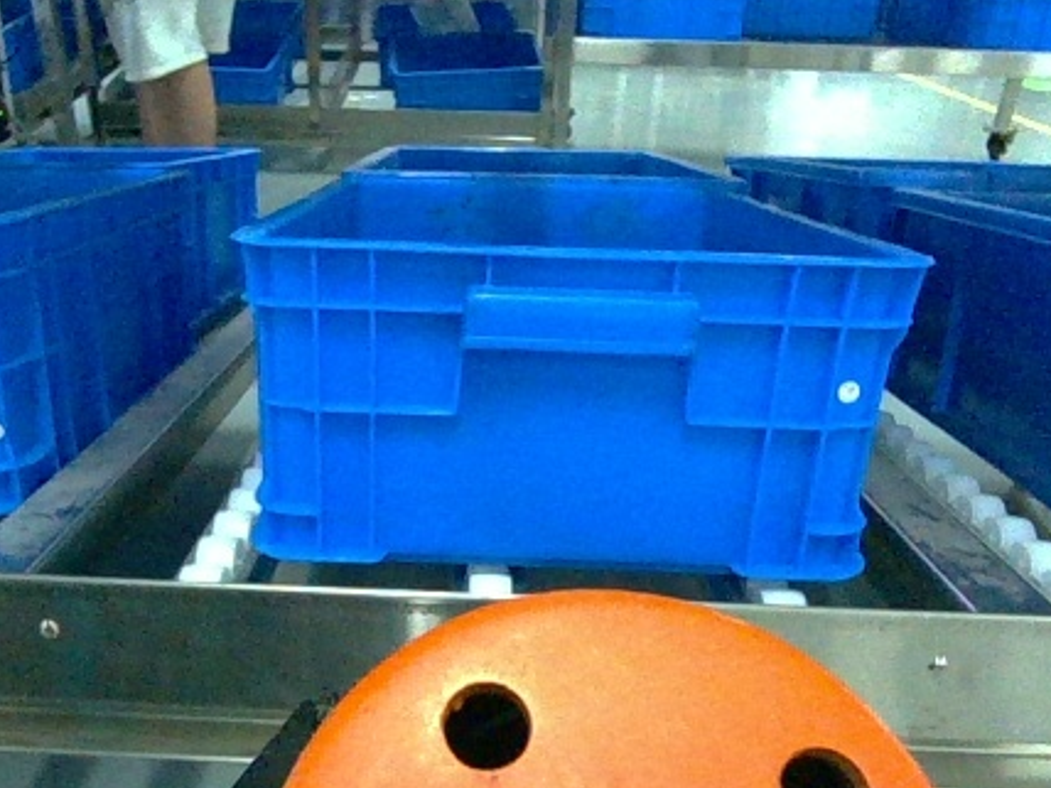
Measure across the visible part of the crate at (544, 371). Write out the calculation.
Actual size ≈ 29.5 cm
Edges: (261, 361), (882, 385)
Apparent size = sqrt((882 - 261)^2 + (385 - 361)^2) = 621 px
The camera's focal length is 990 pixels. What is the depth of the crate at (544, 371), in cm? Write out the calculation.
Distance from the camera = focal length * actual size / apparent size = 990 * 29.5 / 621 = 47.0 cm
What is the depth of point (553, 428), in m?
0.474
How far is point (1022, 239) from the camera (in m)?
0.622
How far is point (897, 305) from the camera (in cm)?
44.9
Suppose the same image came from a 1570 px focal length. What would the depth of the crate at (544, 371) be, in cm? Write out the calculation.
Distance from the camera = focal length * actual size / apparent size = 1570 * 29.5 / 621 = 74.6 cm
